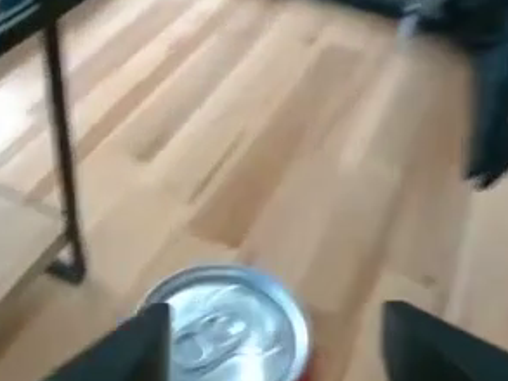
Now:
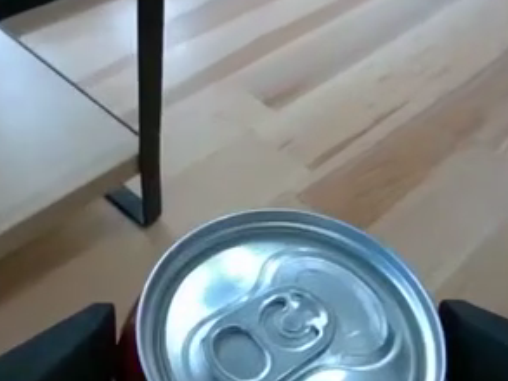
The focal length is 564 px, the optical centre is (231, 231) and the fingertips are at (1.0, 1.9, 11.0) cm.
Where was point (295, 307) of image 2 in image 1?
[222, 322]
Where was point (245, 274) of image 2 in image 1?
[191, 304]
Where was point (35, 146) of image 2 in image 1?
out of view
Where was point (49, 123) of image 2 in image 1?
out of view
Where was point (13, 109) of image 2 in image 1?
out of view
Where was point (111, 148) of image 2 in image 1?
[41, 230]
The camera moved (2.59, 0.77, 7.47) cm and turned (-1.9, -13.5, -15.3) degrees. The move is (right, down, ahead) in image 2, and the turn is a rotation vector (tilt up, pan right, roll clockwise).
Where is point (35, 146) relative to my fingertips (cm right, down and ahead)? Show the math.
Same point in image 1: out of view, so can't triangulate
Estimated depth ≈ 23.5 cm
Right of the camera = (x − centre x) × depth ÷ focal length = (35 − 231) × 23.5 ÷ 564 = -8.2 cm
Down from the camera = (y − centre y) × depth ÷ focal length = (146 − 231) × 23.5 ÷ 564 = -3.5 cm
From the fingertips = (right, down, depth) − fingertips = (-8.2, -3.5, 23.5) − (1.0, 1.9, 11.0) = (-9.2, -5.4, 12.5) cm
Would the fingertips close on that exact spot? no
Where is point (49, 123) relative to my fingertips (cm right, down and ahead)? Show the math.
Same point in image 1: out of view, so can't triangulate
Estimated depth ≈ 24.4 cm
Right of the camera = (x − centre x) × depth ÷ focal length = (49 − 231) × 24.4 ÷ 564 = -7.9 cm
Down from the camera = (y − centre y) × depth ÷ focal length = (123 − 231) × 24.4 ÷ 564 = -4.7 cm
From the fingertips = (right, down, depth) − fingertips = (-7.9, -4.7, 24.4) − (1.0, 1.9, 11.0) = (-8.9, -6.6, 13.4) cm
Would the fingertips close on that exact spot? no
